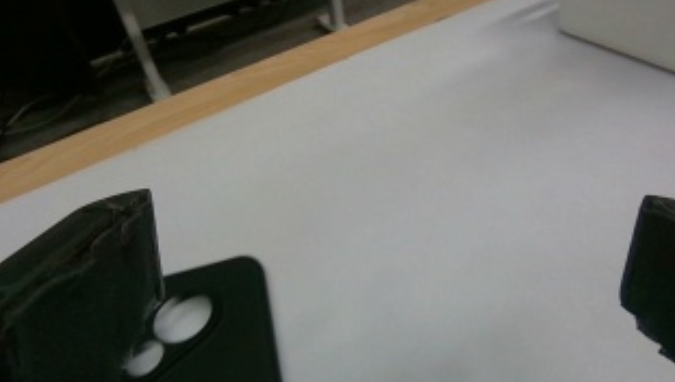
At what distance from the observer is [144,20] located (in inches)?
62.42

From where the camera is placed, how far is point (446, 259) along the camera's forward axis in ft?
0.833

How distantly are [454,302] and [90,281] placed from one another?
19.5cm

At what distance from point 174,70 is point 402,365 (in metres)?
1.880

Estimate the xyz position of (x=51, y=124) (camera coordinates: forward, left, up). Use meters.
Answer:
(1.693, 1.020, 0.236)

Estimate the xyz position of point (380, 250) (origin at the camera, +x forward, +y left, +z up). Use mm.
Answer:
(264, -24, -33)

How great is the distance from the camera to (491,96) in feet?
1.185

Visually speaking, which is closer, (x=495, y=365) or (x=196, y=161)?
(x=495, y=365)

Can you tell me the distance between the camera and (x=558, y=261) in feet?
0.797

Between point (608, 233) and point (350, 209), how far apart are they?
14.5 centimetres

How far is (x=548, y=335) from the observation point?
0.214 m

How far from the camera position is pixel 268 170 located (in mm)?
330

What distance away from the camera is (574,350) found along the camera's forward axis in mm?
207

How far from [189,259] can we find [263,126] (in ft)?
0.433

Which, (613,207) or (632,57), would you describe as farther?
(632,57)

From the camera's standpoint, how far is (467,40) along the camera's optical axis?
43.5 centimetres

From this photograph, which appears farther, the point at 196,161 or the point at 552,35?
the point at 552,35

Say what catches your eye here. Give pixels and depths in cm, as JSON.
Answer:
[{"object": "black phone case", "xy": [213, 378], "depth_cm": 21.0}]
